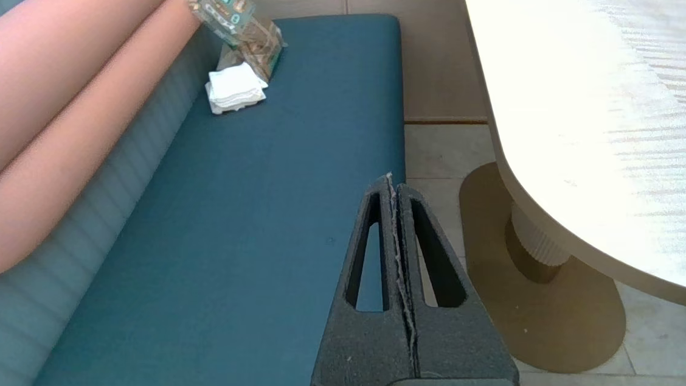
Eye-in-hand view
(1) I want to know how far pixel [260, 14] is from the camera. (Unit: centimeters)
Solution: 113.6 cm
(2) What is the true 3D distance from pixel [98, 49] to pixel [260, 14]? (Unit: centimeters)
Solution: 56.2 cm
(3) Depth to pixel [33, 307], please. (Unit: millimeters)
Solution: 582 mm
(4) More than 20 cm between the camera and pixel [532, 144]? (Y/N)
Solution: Y
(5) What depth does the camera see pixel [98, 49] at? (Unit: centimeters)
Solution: 67.2 cm
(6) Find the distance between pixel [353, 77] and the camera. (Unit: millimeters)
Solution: 1093 mm
